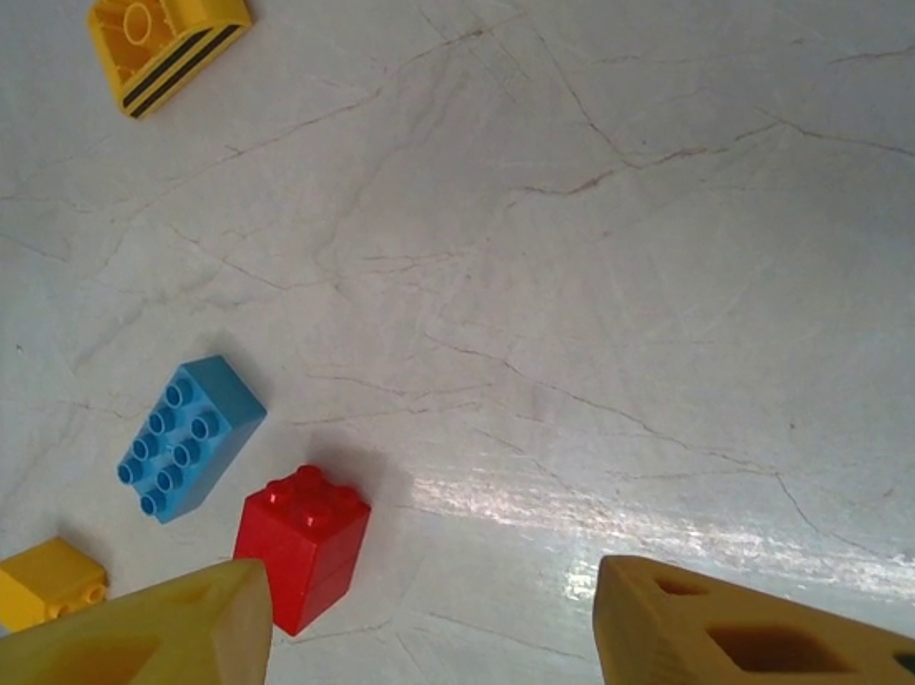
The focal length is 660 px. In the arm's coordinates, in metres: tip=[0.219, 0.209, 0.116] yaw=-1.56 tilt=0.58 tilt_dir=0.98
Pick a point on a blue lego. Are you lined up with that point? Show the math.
Blue lego: at (207, 413)
Spot straight below the gripper: (604, 423)
Gap right in the picture ≈ -0.135 m
Gap up in the picture ≈ -0.008 m
Picture right, in the arm's axes = (cos(yaw), sin(yaw)) = (cos(-1.56), sin(-1.56)) = (0.011, -1.000)
Picture up, in the arm's axes = (-sin(yaw), cos(yaw)) = (1.000, 0.011)
Move = gap right × picture right + gap up × picture up = -0.135 × (0.011, -1.000) + (-0.008) × (1.000, 0.011) = (-0.009, 0.135) m
New position = tip + move = (0.219, 0.209) + (-0.009, 0.135) = (0.210, 0.344) m
Length of the move = √((-0.009)² + 0.135²) = 0.135 m
Lined up (within 0.02 m)? 0.135 ≥ 0.02, so no
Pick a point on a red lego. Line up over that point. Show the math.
Red lego: at (303, 524)
Spot straight below the gripper: (604, 423)
Gap right in the picture ≈ -0.088 m
Gap up in the picture ≈ -0.038 m
Picture right, in the arm's axes = (cos(yaw), sin(yaw)) = (cos(-1.56), sin(-1.56)) = (0.011, -1.000)
Picture up, in the arm's axes = (-sin(yaw), cos(yaw)) = (1.000, 0.011)
Move = gap right × picture right + gap up × picture up = -0.088 × (0.011, -1.000) + (-0.038) × (1.000, 0.011) = (-0.039, 0.088) m
New position = tip + move = (0.219, 0.209) + (-0.039, 0.088) = (0.180, 0.297) m
Length of the move = √((-0.039)² + 0.088²) = 0.096 m
Lined up before moving (within 0.02 m)? 0.096 ≥ 0.02, so no
